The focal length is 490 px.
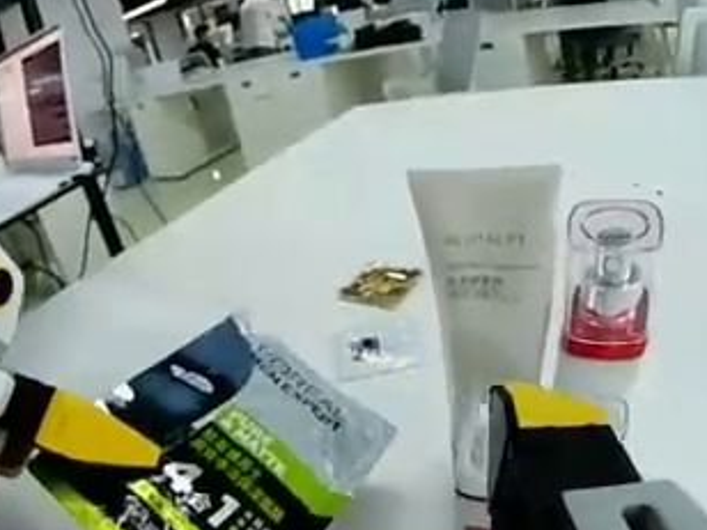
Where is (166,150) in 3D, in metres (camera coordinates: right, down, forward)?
(-1.477, -0.904, 3.577)

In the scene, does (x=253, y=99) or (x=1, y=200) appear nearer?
(x=1, y=200)

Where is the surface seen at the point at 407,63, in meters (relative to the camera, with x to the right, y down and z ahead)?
(0.350, -1.139, 2.634)

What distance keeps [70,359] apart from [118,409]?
12.86 inches

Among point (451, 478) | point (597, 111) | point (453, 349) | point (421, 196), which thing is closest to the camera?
point (421, 196)

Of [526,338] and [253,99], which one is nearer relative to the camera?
[526,338]

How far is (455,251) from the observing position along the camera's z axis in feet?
0.632

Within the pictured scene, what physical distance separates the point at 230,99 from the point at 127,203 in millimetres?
1209

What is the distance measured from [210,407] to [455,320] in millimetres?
111

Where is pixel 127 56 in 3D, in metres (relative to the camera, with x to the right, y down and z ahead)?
(-1.937, -1.819, 3.625)

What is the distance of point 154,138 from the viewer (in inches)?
137.74

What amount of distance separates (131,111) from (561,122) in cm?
350.5

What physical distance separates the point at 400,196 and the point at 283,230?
16.7 centimetres

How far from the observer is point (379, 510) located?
0.261m

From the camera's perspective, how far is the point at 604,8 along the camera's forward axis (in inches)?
97.54

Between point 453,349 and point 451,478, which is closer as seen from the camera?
point 453,349

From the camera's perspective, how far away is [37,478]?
0.504ft

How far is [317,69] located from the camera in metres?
2.577

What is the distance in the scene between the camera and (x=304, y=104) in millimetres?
2722

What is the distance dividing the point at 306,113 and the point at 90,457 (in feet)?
9.092

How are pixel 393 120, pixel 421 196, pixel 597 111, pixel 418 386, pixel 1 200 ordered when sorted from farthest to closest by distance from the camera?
pixel 393 120
pixel 597 111
pixel 1 200
pixel 418 386
pixel 421 196

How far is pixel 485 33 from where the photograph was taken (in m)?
2.175

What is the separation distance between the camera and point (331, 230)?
2.022 feet
